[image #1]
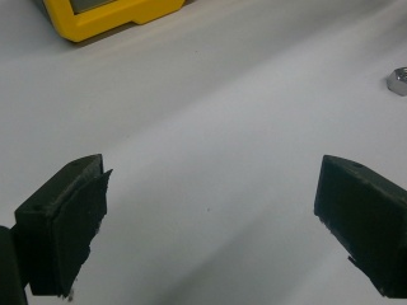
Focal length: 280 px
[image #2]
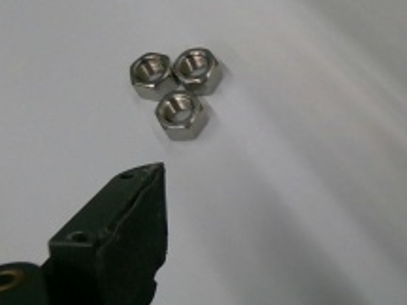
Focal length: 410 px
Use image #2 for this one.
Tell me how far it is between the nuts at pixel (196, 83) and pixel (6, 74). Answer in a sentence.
I get 11.7 centimetres.

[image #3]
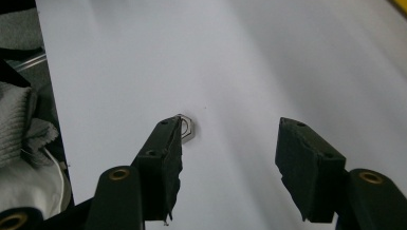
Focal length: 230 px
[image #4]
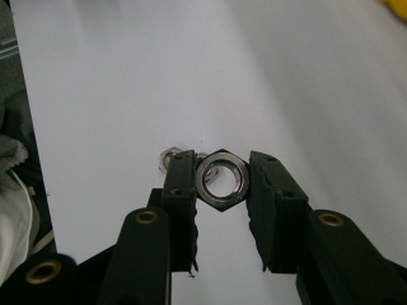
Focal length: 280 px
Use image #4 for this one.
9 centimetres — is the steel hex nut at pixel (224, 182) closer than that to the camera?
no

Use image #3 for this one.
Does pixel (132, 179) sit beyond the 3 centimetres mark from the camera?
yes

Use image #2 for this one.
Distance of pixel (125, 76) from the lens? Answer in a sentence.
I'd say 22.6 centimetres.

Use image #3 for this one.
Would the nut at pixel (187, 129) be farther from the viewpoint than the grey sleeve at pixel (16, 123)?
no

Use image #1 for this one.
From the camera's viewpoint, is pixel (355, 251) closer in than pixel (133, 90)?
yes

